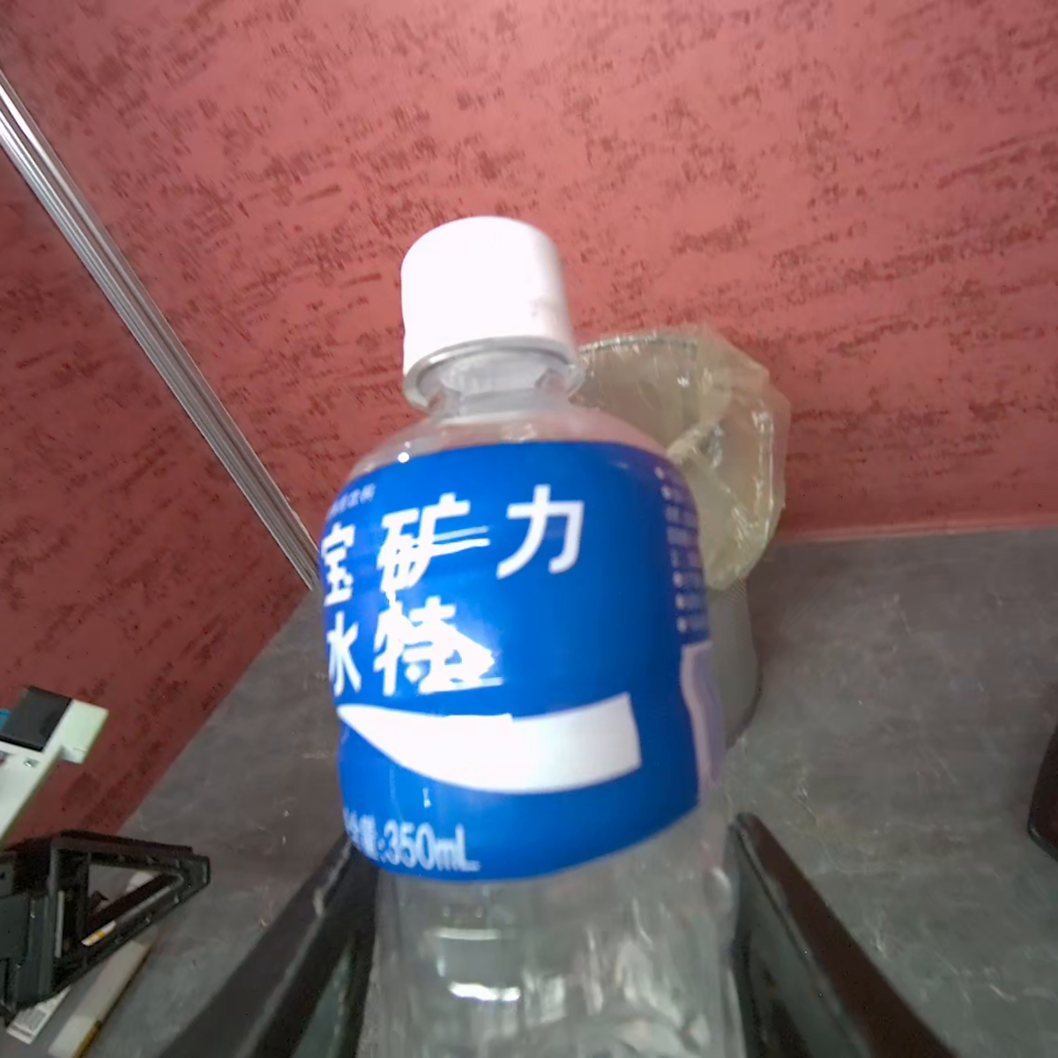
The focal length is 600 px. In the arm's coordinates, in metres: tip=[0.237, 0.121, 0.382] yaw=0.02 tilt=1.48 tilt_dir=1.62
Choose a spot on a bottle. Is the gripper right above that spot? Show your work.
Bottle: pixel (510, 548)
Spot straight below the gripper: (536, 853)
Error right in the image ≈ 0.015 m (measured parallel to the ground, though from here the point appears left of the landing spot)
Error up in the image ≈ 0.007 m
Image right, in the arm's axes = (cos(yaw), sin(yaw)) = (cos(0.02), sin(0.02)) = (1.000, 0.020)
Image up, in the arm's axes = (-sin(yaw), cos(yaw)) = (-0.020, 1.000)
Move = error right × image right + error up × image up = 0.015 × (1.000, 0.020) + 0.007 × (-0.020, 1.000) = (0.015, 0.007) m
Goal = tip + move = (0.237, 0.121) + (0.015, 0.007) = (0.252, 0.128) m
Length of the move = √(0.015² + 0.007²) = 0.017 m
Lined up (within 0.02 m)? 0.017 < 0.02, so yes
